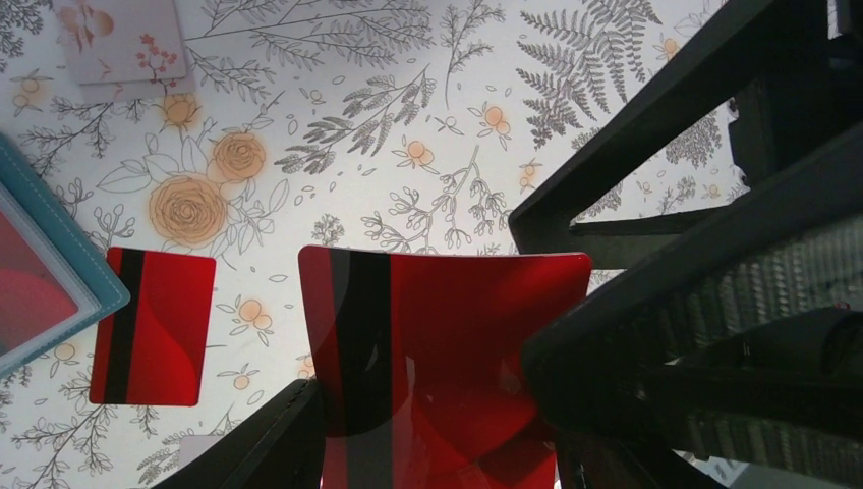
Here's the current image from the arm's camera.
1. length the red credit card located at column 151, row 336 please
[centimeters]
about 8.4 centimeters
